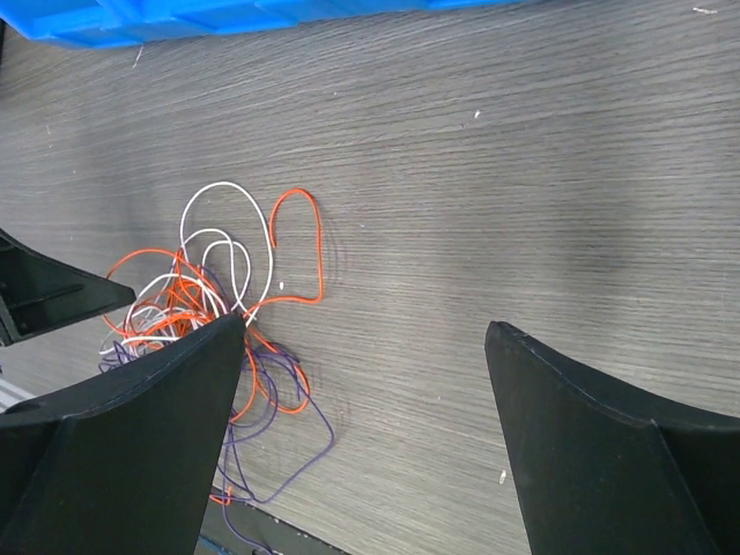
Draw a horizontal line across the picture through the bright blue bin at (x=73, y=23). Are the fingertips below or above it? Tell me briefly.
The fingertips appear below the bright blue bin at (x=73, y=23) in the picture.
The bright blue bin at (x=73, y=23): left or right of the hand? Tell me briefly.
Left.
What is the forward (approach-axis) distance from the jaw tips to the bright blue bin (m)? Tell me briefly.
Around 0.265 meters forward.
